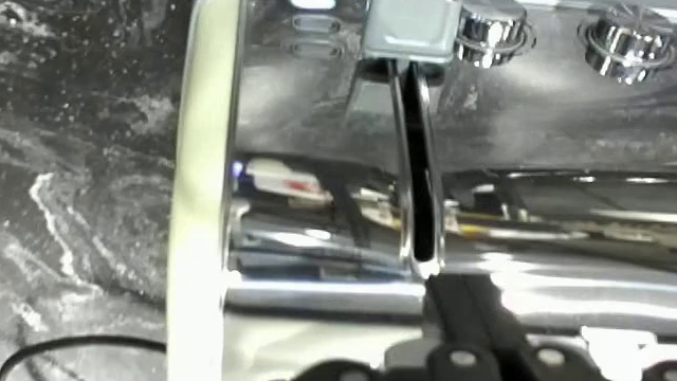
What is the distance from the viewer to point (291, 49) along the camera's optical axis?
0.269m

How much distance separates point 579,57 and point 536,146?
0.065 m

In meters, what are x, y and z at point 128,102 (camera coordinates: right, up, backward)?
(-0.099, 0.042, -0.368)

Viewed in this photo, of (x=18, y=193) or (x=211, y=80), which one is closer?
(x=211, y=80)

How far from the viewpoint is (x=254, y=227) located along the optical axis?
22.0 cm

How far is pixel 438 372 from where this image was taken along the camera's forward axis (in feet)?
0.401

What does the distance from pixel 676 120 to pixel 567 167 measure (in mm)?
54

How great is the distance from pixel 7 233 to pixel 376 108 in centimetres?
25.6

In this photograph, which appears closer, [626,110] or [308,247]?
[308,247]

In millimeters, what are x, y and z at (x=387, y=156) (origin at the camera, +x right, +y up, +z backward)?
(15, 10, -238)

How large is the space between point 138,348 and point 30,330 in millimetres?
65

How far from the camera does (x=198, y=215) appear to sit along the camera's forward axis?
22.3 centimetres

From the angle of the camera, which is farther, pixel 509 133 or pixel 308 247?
pixel 509 133

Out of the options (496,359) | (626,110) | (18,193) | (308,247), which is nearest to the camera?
(496,359)

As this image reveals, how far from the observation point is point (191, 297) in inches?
8.88

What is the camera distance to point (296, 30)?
27.9cm

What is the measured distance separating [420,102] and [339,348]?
0.285ft

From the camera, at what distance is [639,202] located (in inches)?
9.83

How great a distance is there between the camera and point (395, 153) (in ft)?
0.783

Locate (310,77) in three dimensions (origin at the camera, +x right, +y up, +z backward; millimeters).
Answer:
(-9, 37, -257)

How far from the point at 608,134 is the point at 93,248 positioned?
27.9cm

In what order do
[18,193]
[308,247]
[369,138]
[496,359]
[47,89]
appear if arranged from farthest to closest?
[18,193] > [47,89] > [369,138] > [308,247] > [496,359]

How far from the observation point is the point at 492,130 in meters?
0.259
